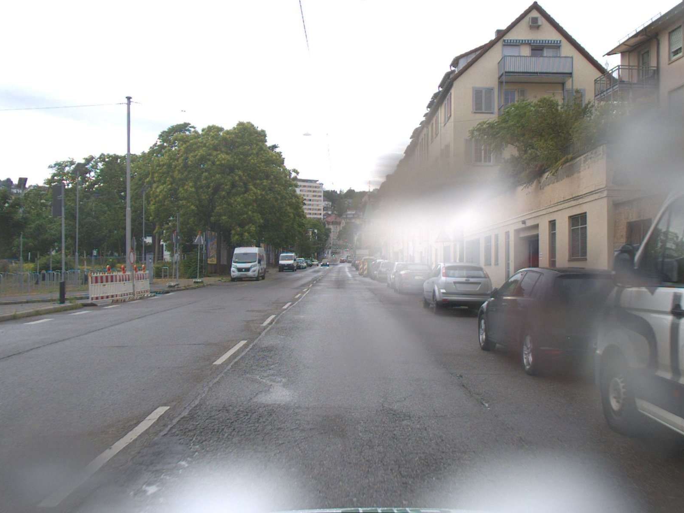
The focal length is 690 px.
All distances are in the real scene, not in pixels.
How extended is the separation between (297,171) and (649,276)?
54165mm

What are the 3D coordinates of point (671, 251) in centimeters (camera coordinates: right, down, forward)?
(288, -4, 596)

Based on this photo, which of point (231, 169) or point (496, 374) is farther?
point (231, 169)

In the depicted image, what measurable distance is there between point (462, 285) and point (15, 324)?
39.0ft

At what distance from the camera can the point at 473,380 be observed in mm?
8868

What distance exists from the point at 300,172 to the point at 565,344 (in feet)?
168

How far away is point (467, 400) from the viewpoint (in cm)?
755

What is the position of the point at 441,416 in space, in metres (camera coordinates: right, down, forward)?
(1.00, 1.52, 6.88)

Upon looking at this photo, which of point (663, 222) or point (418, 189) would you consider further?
point (418, 189)

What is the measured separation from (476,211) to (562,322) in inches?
1155

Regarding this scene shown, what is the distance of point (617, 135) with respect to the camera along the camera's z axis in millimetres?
19164

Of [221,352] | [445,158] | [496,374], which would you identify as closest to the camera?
[496,374]

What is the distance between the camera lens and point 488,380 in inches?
347

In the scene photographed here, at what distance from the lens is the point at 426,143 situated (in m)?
58.7

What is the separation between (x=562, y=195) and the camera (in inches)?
905

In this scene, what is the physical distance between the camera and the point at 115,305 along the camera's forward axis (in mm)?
23875

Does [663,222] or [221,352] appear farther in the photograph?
[221,352]

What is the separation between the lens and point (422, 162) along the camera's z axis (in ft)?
204

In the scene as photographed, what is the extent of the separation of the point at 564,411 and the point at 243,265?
148 feet

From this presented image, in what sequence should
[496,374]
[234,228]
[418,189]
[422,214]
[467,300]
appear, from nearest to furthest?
1. [496,374]
2. [467,300]
3. [234,228]
4. [422,214]
5. [418,189]

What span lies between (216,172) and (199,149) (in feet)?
10.2

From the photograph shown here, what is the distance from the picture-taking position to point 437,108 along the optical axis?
5321 cm

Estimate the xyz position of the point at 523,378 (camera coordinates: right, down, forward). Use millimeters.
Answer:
(2391, 1526, 9040)
